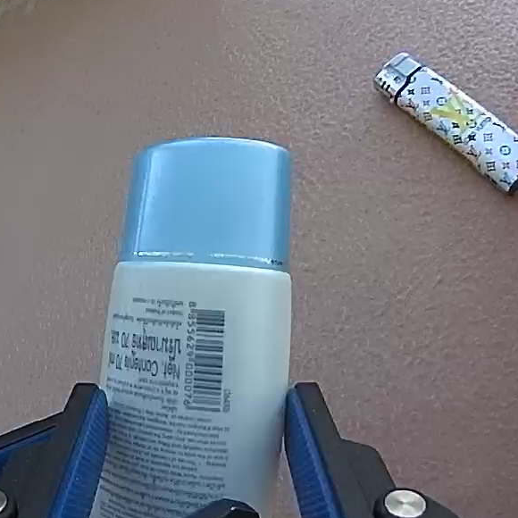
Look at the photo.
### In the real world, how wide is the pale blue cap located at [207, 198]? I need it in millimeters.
Approx. 38 millimeters

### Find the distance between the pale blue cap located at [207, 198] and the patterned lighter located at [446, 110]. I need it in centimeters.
Approx. 14.1 centimeters

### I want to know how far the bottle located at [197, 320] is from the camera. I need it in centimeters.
Approx. 11.6 centimeters

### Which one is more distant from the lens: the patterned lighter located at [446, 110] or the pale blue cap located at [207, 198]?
The patterned lighter

